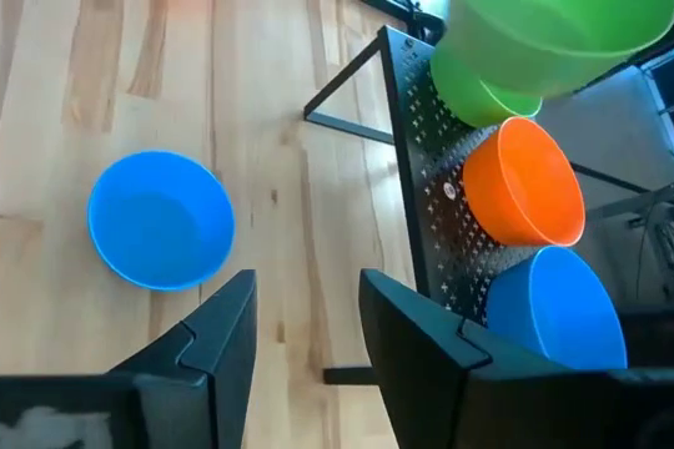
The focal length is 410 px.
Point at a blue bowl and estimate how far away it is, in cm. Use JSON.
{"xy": [551, 312], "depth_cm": 35.0}
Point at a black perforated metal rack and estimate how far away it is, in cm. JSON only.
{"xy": [459, 257], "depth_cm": 33.2}
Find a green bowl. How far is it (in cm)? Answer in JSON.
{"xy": [482, 104], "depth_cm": 36.5}
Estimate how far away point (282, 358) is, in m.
0.395
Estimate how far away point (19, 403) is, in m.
0.034
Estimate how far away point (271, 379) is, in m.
0.382
